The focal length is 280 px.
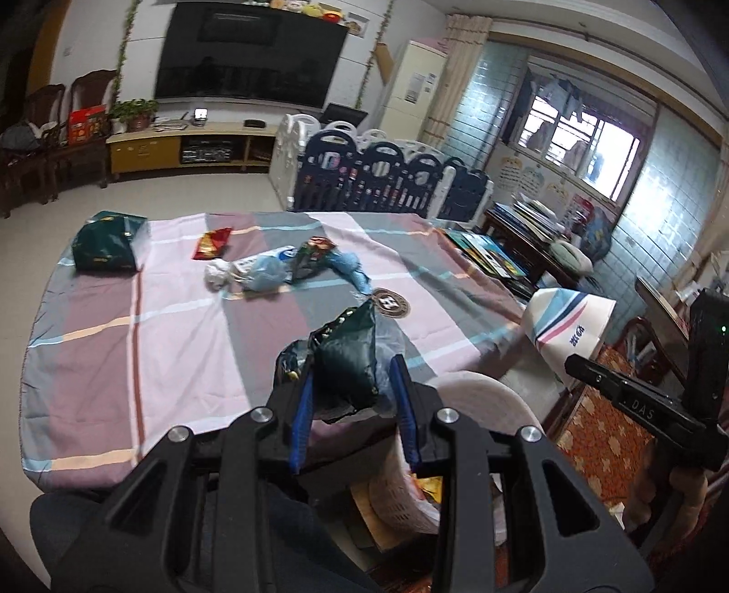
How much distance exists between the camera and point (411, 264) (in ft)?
2.091

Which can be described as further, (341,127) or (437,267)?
(341,127)

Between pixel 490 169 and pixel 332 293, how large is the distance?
4057mm

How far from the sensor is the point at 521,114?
245.6cm

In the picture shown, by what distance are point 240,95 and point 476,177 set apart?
226.1 cm

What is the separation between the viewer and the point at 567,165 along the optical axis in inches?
101.01

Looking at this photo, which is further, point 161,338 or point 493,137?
point 493,137

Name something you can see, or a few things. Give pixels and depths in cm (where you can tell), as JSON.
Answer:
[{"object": "blown-out window", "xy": [592, 151]}, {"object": "crumpled dark green wrapper", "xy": [348, 361], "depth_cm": 11.0}]

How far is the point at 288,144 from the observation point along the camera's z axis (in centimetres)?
168.3

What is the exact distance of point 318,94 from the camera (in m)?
2.256

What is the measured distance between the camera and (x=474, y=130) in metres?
2.464

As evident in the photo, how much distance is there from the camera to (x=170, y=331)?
1.100 ft

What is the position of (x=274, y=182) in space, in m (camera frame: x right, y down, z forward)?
(-0.631, -0.881, 2.058)

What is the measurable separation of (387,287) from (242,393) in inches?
13.99

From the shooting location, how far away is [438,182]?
6.656ft

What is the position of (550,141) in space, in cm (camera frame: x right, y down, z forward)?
(270.5, -207.6, 271.0)

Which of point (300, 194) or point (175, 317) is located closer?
point (175, 317)

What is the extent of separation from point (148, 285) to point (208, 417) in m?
0.263
